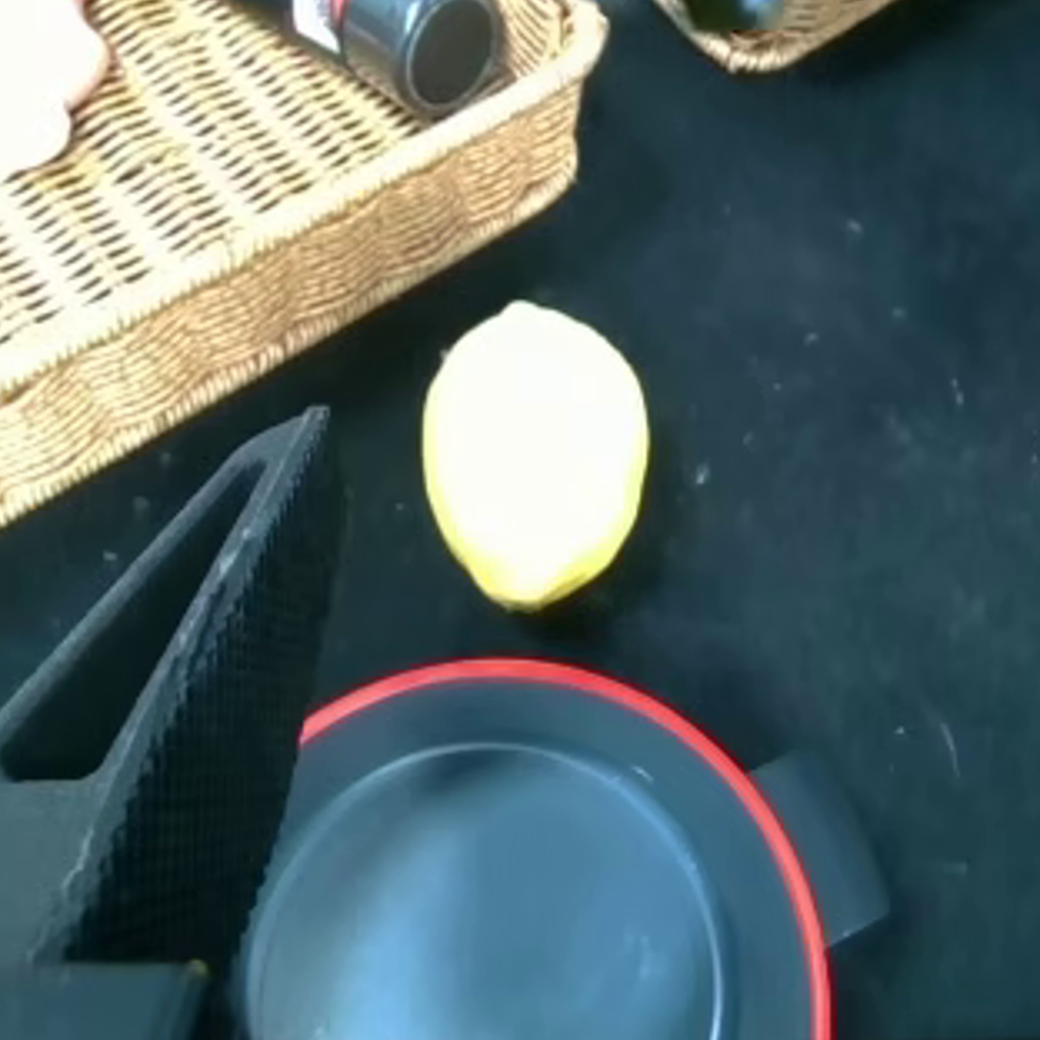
Guess how far the lemon is from the lens. [cm]
29.3 cm
Tell me how wide the lemon is. [cm]
6.0 cm
